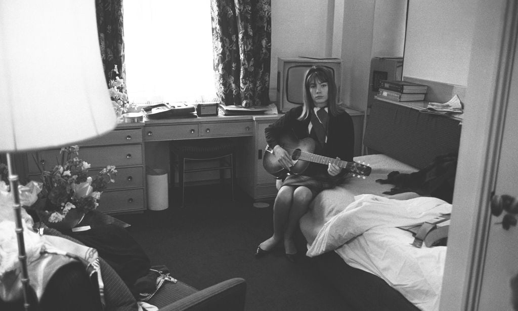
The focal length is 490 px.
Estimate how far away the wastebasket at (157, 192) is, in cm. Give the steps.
Edges: (157, 168), (157, 210)
True size ~ 32.6 cm
Size in pixels = 210 - 168 = 42 px
Depth = focal length * true size / size in pixels = 490 * 32.6 / 42 = 380.3 cm
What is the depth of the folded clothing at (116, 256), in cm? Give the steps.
Edges: (65, 233), (132, 288)
True size ~ 34.2 cm
Size in pixels = sqrt((132 - 65)**2 + (288 - 233)**2) = 87 px
Depth = focal length * true size / size in pixels = 490 * 34.2 / 87 = 192.6 cm
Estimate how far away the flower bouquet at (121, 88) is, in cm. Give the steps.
Edges: (114, 65), (128, 112)
True size ~ 36.5 cm
Size in pixels = sqrt((128 - 114)**2 + (112 - 65)**2) = 49 px
Depth = focal length * true size / size in pixels = 490 * 36.5 / 49 = 365.0 cm
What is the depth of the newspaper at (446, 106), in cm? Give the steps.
Edges: (427, 105), (463, 105)
True size ~ 23.7 cm
Size in pixels = 463 - 427 = 36 px
Depth = focal length * true size / size in pixels = 490 * 23.7 / 36 = 322.6 cm
